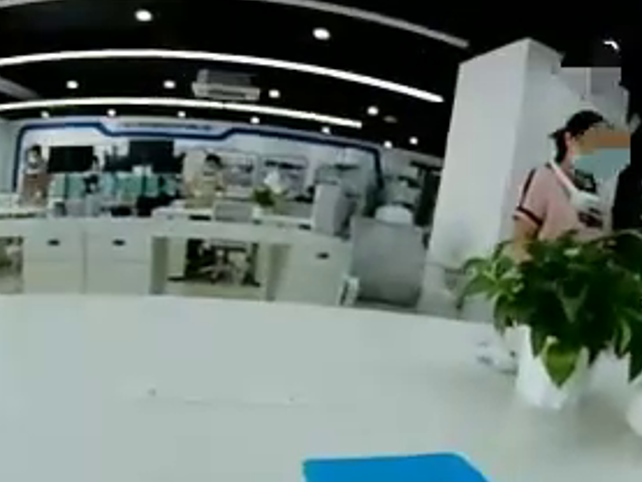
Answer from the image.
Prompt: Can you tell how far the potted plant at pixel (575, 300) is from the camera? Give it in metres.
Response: 0.655 m

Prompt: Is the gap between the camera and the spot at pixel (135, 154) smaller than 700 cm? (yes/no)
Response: yes

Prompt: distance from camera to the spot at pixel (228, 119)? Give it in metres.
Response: 5.496 m

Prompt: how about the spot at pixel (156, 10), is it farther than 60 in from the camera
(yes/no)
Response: yes

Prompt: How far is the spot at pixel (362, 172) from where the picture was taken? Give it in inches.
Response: 217.4 in

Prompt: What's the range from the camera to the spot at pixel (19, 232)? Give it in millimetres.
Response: 2378 mm

